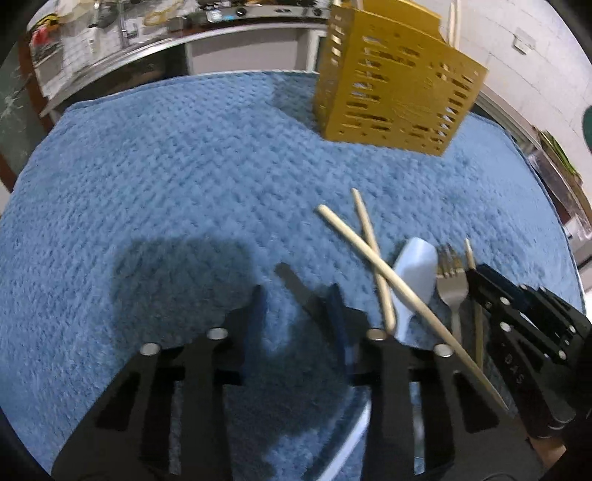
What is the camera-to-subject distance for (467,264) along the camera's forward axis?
5.94 inches

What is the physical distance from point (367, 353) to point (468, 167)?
282 mm

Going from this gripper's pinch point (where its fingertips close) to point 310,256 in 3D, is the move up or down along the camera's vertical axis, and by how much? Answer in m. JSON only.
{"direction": "up", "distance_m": 0.022}

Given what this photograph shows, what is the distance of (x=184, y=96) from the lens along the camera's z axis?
23.4 centimetres

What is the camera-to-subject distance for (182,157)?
0.173 meters

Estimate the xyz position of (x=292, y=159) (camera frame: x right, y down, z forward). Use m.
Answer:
(-0.003, -0.063, 0.182)

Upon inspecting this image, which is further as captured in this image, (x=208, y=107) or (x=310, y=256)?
(x=208, y=107)

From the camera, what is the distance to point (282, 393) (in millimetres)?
100

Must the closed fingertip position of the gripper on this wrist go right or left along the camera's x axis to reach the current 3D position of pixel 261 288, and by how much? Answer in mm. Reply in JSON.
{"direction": "left", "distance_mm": 18}

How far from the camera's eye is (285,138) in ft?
0.643

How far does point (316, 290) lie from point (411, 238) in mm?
75

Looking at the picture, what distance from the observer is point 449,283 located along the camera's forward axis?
0.131m

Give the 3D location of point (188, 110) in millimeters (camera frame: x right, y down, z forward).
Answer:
(-123, -144, 213)

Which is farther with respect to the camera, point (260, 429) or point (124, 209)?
point (124, 209)

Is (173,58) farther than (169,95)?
Yes

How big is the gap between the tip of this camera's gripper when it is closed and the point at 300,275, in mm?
12

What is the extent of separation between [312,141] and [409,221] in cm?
11.1

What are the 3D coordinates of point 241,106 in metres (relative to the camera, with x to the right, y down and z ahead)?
(-0.061, -0.144, 0.221)

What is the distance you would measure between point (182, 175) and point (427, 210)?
205 mm

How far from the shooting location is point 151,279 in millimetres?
121

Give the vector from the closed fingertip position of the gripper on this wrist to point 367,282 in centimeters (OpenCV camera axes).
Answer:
(4.5, -0.6, 0.5)

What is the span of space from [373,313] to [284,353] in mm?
57

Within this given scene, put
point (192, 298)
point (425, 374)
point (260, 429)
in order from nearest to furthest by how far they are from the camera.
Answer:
point (425, 374)
point (260, 429)
point (192, 298)

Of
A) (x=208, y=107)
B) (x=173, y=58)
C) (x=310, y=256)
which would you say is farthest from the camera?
(x=173, y=58)

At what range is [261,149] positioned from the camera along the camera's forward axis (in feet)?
0.607

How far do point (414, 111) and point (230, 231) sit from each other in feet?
0.638

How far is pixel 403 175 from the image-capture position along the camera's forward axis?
7.49 inches
